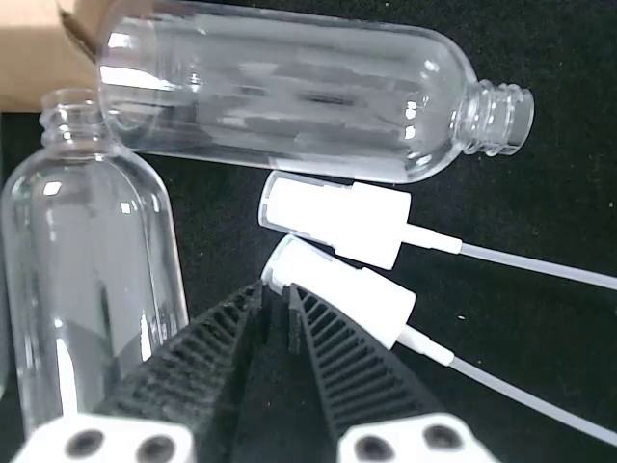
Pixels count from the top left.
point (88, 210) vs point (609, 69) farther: Point (609, 69).
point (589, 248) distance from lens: 158 millimetres.
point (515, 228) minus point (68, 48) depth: 41 millimetres.
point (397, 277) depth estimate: 157 millimetres.
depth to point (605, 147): 161 millimetres.
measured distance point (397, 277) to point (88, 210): 105 millimetres.
